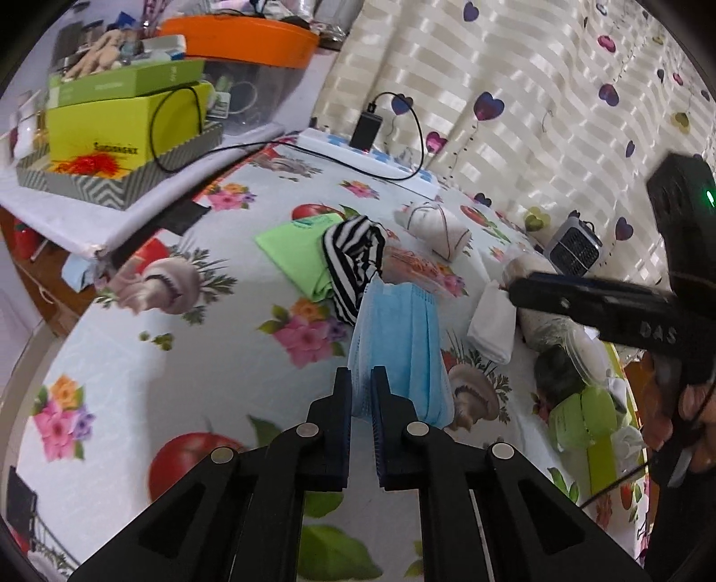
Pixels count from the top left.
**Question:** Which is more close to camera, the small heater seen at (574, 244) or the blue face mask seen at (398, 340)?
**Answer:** the blue face mask

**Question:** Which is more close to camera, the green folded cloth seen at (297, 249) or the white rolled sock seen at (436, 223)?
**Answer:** the green folded cloth

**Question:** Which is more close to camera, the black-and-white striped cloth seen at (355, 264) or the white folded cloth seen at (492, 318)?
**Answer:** the black-and-white striped cloth

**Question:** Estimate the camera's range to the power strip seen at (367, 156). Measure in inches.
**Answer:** approx. 15.9 inches

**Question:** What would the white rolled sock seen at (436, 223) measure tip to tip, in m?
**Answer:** approx. 0.077 metres

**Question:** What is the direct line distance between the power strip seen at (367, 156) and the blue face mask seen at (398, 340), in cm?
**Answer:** approx. 37.2 centimetres

